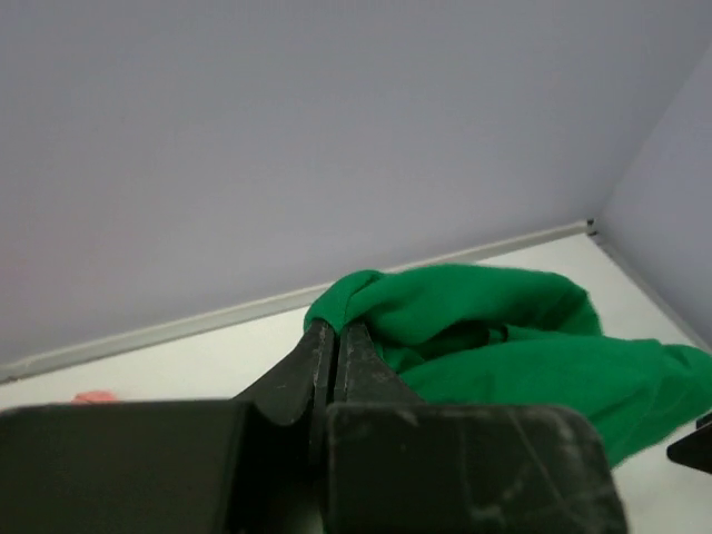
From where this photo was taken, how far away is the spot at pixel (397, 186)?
67.1 centimeters

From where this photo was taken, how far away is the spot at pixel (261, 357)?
67.9 centimeters

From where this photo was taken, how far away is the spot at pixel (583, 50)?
60.0 centimeters

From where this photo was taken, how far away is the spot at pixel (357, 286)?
14.3 centimeters

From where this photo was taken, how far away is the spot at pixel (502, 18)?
52.3 centimeters

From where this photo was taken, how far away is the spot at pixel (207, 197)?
56.7 centimeters

